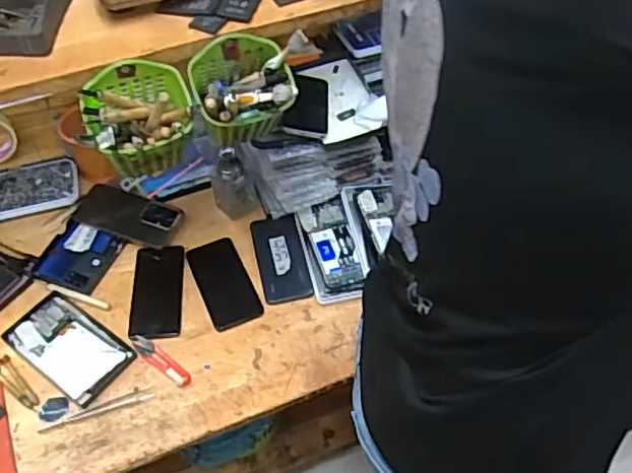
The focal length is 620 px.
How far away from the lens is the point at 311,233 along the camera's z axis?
3.047 feet

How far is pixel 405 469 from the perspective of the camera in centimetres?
58.0

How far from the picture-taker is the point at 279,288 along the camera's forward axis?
0.902m

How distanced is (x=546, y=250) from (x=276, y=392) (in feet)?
1.678

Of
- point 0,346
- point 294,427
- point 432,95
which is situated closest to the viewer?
point 432,95

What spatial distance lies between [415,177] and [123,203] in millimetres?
667

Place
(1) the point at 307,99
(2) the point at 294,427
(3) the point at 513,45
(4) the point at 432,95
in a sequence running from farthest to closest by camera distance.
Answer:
1. (2) the point at 294,427
2. (1) the point at 307,99
3. (4) the point at 432,95
4. (3) the point at 513,45

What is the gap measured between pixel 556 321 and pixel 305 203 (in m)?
0.565

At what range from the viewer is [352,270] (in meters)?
0.886

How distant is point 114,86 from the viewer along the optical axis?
24.81 inches

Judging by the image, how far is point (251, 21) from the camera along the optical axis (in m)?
0.646

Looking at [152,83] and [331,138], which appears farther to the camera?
[331,138]

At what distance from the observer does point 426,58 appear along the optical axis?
366 millimetres

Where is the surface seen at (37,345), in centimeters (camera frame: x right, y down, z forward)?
(-38.0, 14.9, 84.3)

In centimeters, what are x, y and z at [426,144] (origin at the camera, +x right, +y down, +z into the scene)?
(6.9, -5.7, 38.6)

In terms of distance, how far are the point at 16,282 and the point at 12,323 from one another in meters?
0.066

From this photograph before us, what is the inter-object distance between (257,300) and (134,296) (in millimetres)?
180

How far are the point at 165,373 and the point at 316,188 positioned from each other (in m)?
0.343

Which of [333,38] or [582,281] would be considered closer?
[582,281]

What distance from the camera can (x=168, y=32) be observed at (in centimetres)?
63.4

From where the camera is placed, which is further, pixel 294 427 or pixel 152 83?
pixel 294 427

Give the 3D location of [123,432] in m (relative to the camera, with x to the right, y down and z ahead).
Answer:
(-0.243, 0.248, 0.779)

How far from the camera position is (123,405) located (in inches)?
31.45
